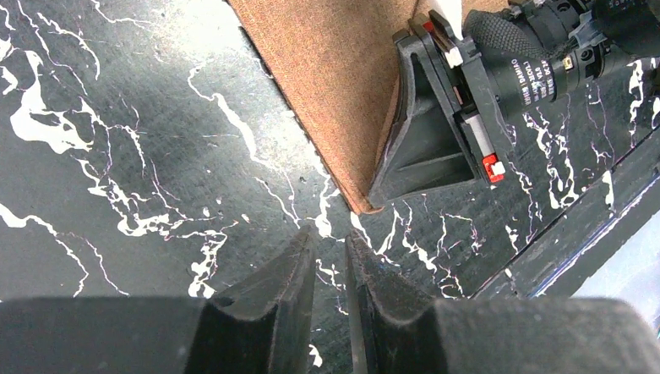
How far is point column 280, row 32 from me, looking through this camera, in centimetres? Roughly 24.1cm.
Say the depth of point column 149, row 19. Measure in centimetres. Roughly 21.5cm.
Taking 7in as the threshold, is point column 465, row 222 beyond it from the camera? Yes.
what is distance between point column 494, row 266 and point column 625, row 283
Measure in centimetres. Roughly 27.6cm.
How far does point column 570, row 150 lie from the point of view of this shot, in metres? Roughly 0.387m.
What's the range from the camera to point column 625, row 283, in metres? Roughly 0.510m.
